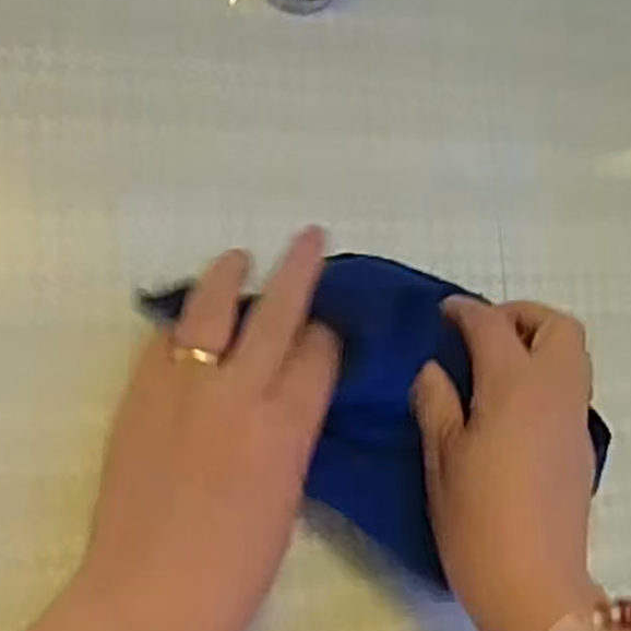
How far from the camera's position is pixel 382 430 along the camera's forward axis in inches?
13.97

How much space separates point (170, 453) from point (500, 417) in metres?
0.125

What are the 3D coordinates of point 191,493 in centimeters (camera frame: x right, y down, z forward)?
(-4.1, 5.9, 28.9)

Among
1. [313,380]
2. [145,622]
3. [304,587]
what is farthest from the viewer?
[304,587]

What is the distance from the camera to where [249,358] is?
30.4 cm

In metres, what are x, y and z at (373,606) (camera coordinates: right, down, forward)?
(0.025, 0.127, 0.385)

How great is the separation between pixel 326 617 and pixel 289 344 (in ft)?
0.455

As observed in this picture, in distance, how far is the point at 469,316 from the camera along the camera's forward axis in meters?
0.360

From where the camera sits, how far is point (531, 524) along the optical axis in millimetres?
316

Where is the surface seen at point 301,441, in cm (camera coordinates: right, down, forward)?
(-0.5, 4.4, 30.1)

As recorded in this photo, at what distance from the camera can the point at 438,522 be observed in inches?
13.04

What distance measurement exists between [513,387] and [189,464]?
129 millimetres

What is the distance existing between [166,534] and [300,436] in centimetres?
5.5

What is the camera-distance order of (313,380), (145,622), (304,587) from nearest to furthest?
(145,622) < (313,380) < (304,587)

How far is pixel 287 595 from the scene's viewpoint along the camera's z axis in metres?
0.372

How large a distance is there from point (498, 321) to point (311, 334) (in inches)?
3.36

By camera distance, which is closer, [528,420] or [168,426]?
[168,426]

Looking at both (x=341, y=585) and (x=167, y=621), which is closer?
(x=167, y=621)

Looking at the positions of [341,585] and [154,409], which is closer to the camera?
[154,409]

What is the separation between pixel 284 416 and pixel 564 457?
113mm

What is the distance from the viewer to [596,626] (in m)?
0.283

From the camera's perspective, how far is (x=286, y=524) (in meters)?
0.296

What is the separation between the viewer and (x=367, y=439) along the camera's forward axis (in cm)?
35.4
